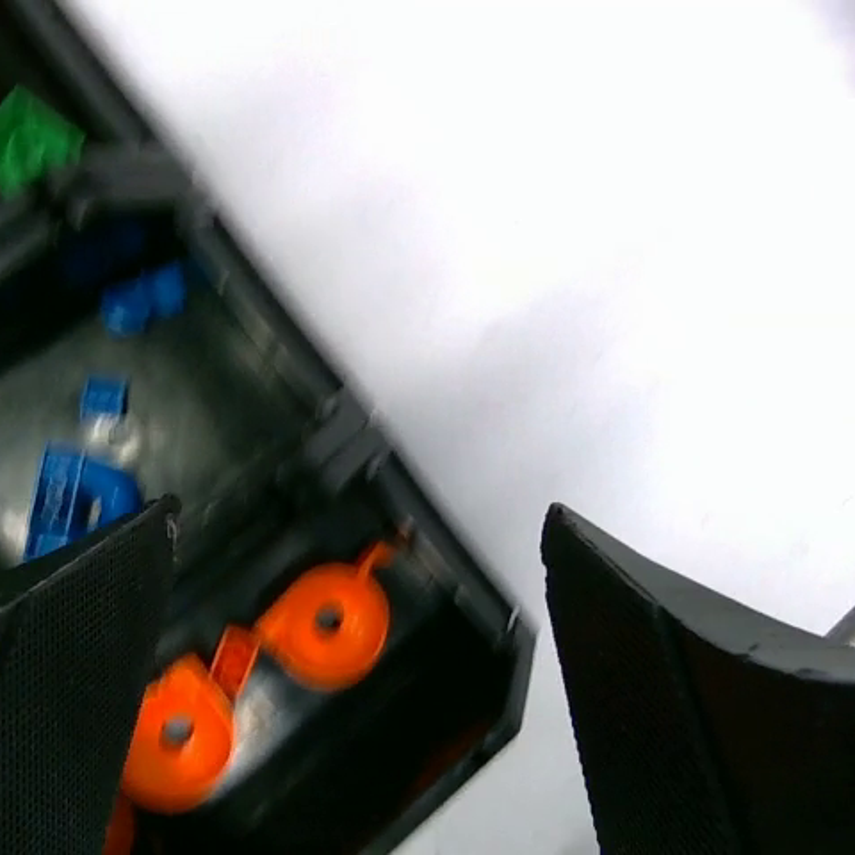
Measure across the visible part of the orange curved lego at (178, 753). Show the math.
Physical size ~ 5.7 cm
Edge pixels: (163, 812), (202, 666)
Apparent size = sqrt((202 - 163)**2 + (812 - 666)**2) = 151 px
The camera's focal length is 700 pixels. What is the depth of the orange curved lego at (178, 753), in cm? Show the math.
Depth = focal length * physical size / apparent size = 700 * 5.7 / 151 = 26.4 cm
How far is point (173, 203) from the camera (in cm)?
26.0
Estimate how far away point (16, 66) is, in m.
0.290
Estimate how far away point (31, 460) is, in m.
0.287
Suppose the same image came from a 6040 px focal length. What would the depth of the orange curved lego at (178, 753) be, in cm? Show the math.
Depth = focal length * physical size / apparent size = 6040 * 5.7 / 151 = 228.0 cm
